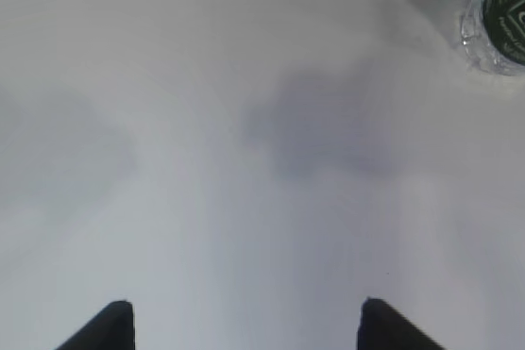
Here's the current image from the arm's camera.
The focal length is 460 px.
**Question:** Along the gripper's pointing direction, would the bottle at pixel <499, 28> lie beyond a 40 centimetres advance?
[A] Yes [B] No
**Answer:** B

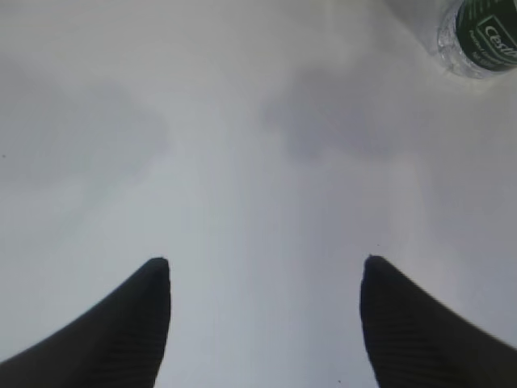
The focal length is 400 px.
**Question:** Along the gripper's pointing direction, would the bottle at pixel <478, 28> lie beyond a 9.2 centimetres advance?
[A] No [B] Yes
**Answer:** B

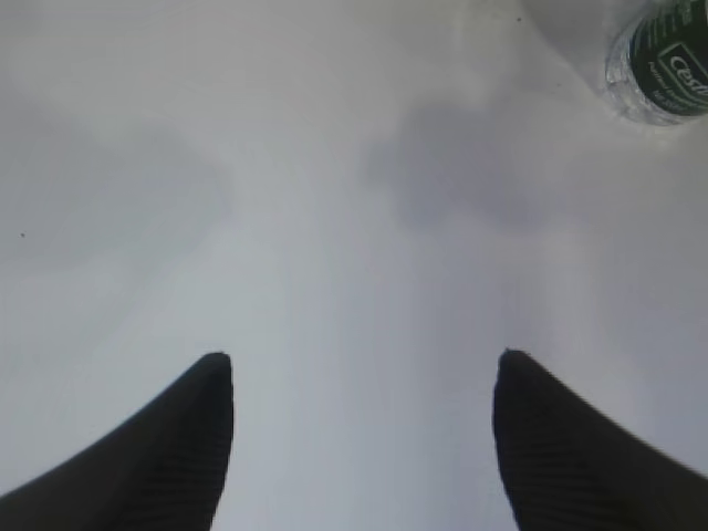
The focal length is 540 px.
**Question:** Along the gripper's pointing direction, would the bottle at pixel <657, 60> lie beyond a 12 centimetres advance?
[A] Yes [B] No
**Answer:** A

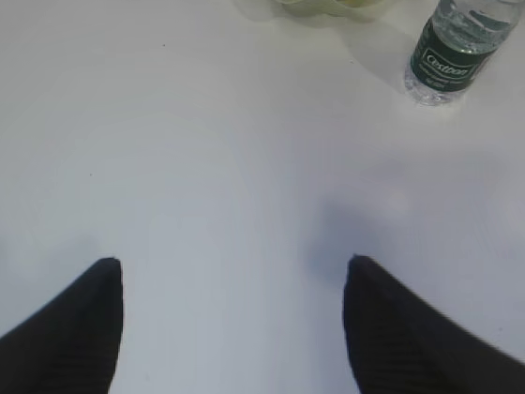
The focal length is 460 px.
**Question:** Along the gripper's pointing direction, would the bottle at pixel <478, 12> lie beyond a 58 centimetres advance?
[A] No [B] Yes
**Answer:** A

